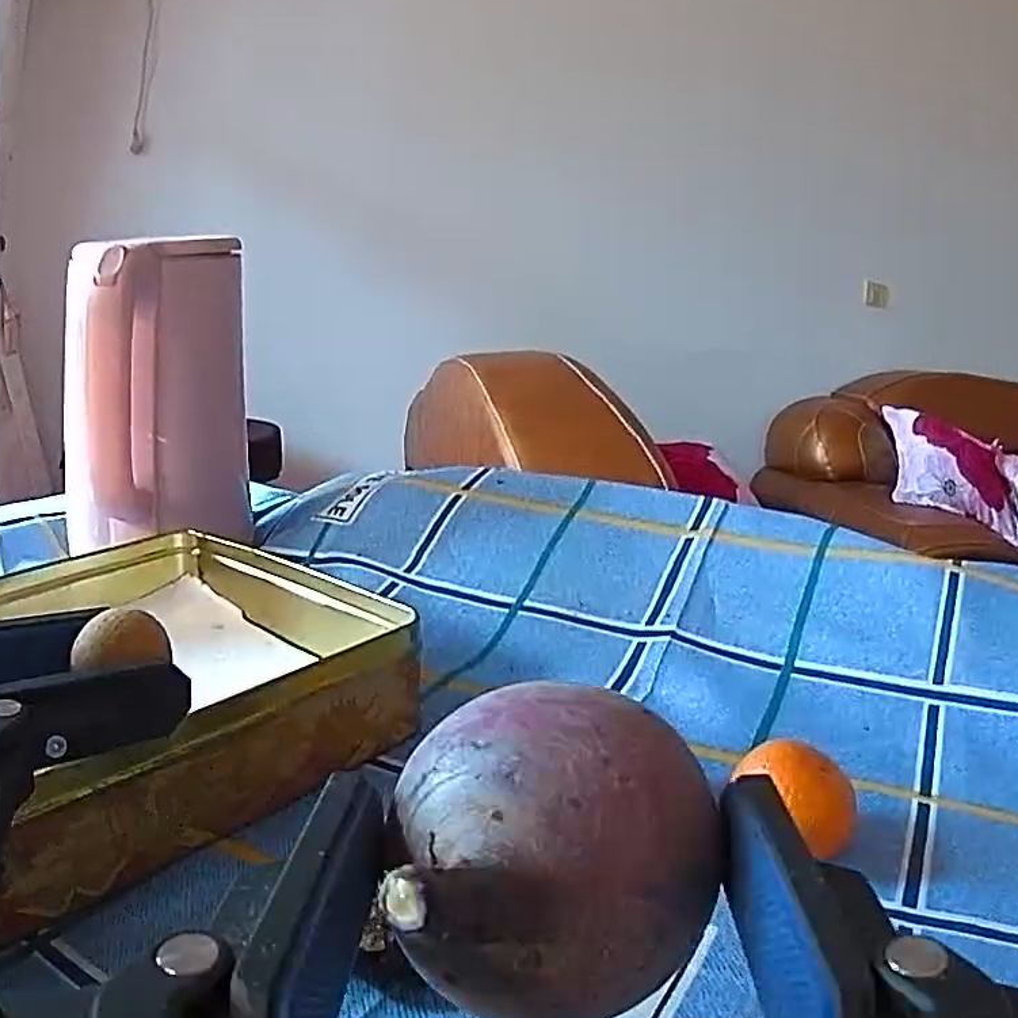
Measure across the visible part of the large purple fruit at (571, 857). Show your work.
Real size ≈ 4.5 cm
Edges: (388, 846), (722, 867)
Size in the image = √((722 - 388)² + (867 - 846)²) = 335 px
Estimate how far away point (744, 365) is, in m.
2.709
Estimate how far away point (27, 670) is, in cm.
16.9
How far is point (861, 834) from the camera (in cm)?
29.1
